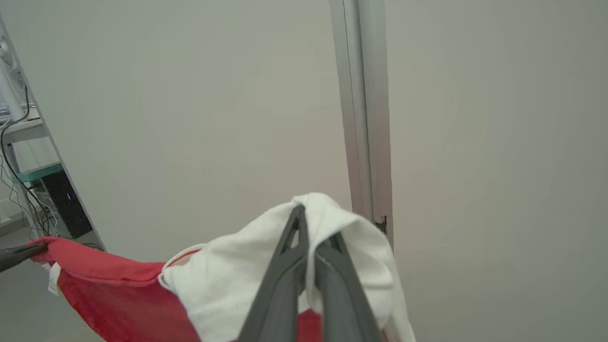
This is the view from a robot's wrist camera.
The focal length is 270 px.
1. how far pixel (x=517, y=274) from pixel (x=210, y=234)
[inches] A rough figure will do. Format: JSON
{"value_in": 24}
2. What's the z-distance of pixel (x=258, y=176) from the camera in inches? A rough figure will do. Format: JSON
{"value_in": 21}
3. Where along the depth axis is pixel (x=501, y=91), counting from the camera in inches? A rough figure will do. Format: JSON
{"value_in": 12}
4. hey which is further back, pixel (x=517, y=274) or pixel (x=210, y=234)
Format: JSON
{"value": "pixel (x=210, y=234)"}
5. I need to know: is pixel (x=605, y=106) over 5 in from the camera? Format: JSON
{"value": true}
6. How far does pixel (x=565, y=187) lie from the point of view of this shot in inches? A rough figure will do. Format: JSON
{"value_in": 12}
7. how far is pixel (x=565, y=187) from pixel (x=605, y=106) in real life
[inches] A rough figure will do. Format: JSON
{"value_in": 4}
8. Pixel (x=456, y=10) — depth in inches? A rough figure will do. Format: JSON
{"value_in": 11}
